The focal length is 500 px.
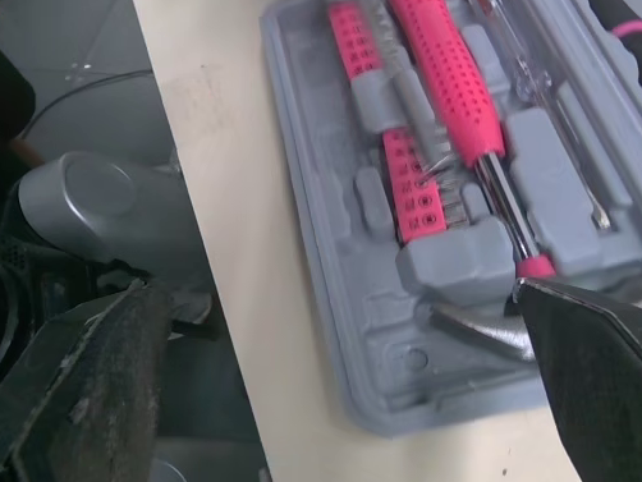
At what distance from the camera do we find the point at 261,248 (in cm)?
20.5

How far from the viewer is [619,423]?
0.225 feet

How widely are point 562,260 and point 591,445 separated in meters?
0.104

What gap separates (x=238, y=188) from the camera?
219mm

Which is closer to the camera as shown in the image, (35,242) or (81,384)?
(81,384)

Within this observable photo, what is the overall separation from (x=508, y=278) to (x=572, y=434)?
0.094 metres

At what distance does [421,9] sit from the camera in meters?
0.217

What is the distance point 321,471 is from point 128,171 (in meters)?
0.327

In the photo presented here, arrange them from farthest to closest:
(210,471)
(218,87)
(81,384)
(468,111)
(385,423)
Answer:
1. (210,471)
2. (218,87)
3. (468,111)
4. (385,423)
5. (81,384)

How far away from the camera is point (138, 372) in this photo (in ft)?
0.260

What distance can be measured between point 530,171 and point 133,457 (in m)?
0.160

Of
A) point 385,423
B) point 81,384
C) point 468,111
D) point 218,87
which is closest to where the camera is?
point 81,384

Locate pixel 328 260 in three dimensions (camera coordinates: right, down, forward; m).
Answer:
(0.002, 0.007, 0.179)

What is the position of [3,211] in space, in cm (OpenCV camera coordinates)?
(-24.3, -2.2, 37.5)

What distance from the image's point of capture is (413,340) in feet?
0.557

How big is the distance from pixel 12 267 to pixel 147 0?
17.9 cm

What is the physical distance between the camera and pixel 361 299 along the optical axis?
17.6 centimetres

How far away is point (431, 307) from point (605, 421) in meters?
0.103

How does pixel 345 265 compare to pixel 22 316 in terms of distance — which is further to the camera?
pixel 22 316

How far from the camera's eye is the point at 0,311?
27.0cm

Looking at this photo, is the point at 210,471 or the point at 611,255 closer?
the point at 611,255

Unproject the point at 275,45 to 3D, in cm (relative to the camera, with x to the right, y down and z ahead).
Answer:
(-2.1, -8.8, 22.4)

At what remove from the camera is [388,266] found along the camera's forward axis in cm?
18.4
